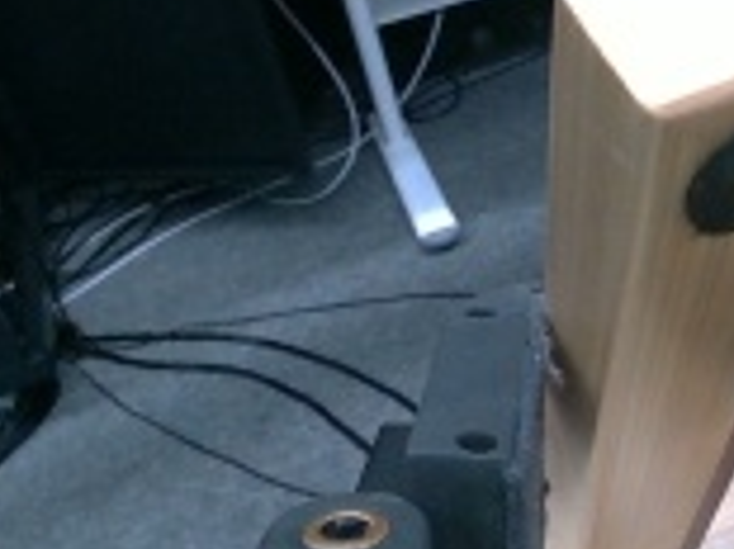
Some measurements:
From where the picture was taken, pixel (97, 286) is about 189.9 cm away.
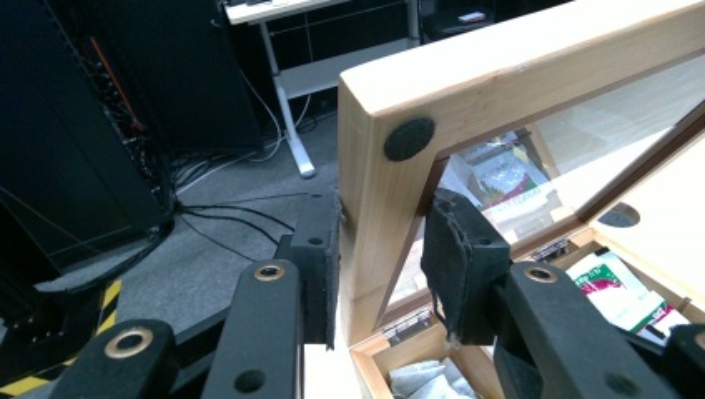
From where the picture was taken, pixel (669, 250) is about 36.4 cm away.
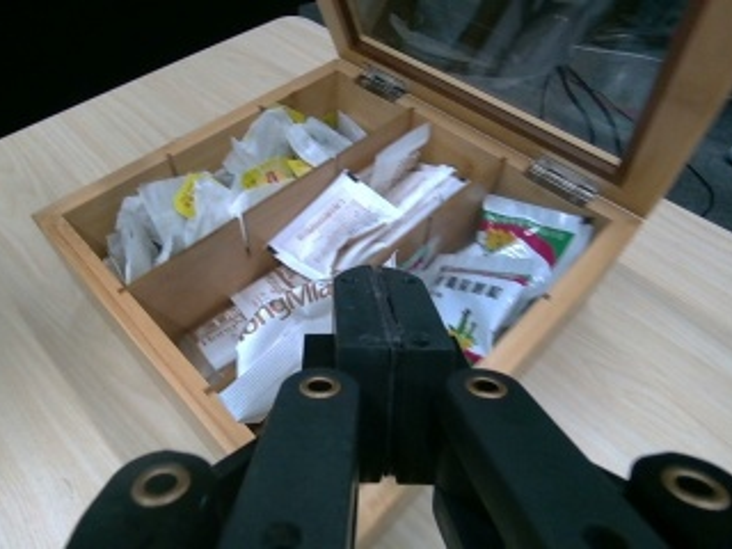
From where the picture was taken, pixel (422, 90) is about 31.9 cm away.
